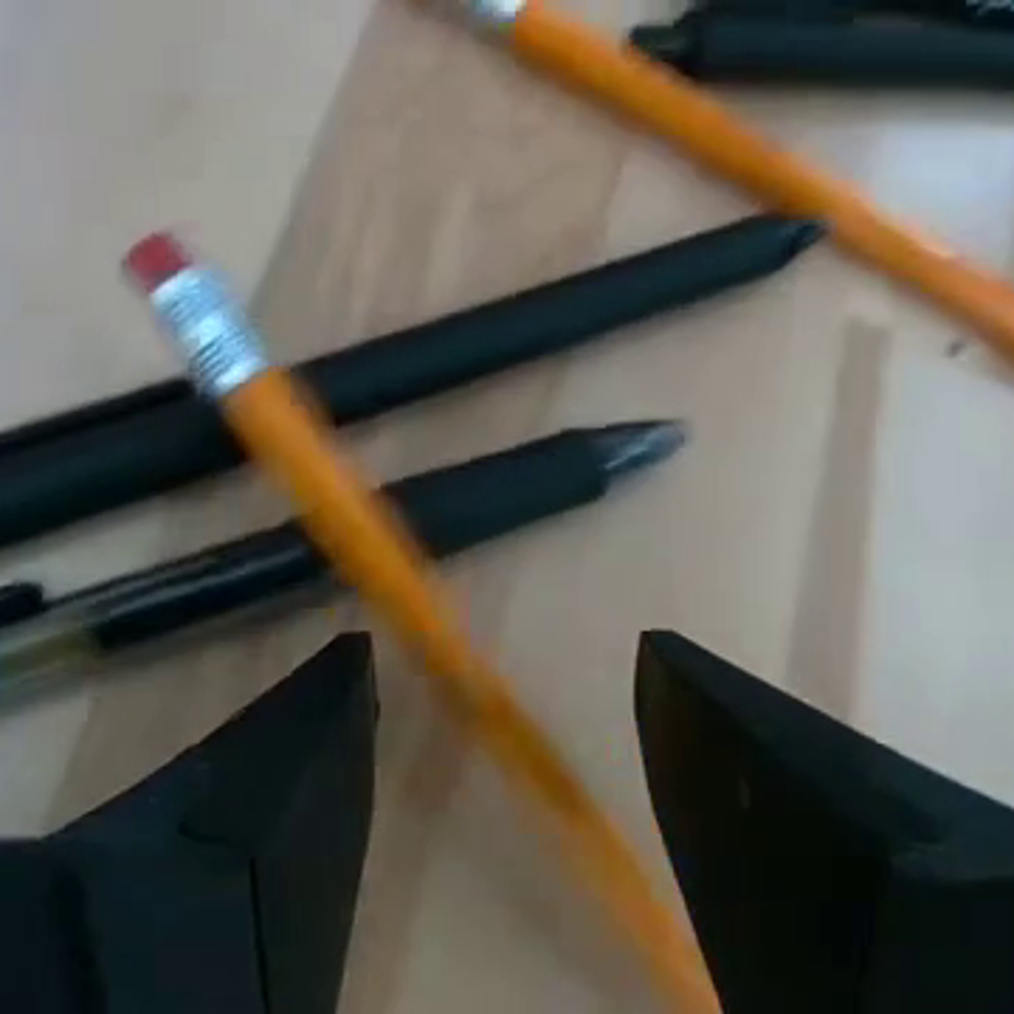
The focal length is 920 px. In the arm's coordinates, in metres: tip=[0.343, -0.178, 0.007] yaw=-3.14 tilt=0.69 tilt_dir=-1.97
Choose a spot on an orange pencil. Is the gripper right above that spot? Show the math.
Orange pencil: pixel (367, 550)
Going straight down, the gripper lands at: (485, 683)
Error right in the picture ~ -0.017 m
Error up in the picture ~ 0.015 m
Picture right, in the arm's axes = (cos(yaw), sin(yaw)) = (cos(-3.14), sin(-3.14)) = (-1.000, -0.002)
Picture up, in the arm's axes = (-sin(yaw), cos(yaw)) = (0.002, -1.000)
Move = error right * picture right + error up * picture up = -0.017 * (-1.000, -0.002) + 0.015 * (0.002, -1.000) = (0.017, -0.015) m
New position = tip + move = (0.343, -0.178) + (0.017, -0.015) = (0.360, -0.193) m
Distance to move = sqrt(0.017**2 + (-0.015)**2) = 0.023 m
Lined up (within 0.02 m)? 0.023 >= 0.02, so no
